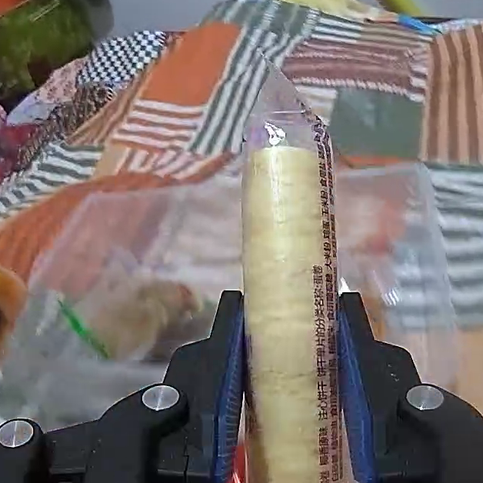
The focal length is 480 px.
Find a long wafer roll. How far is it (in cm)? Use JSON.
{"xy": [288, 299], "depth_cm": 10.2}
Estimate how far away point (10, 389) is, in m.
0.29
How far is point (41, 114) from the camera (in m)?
1.07
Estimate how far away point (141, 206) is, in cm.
38.7
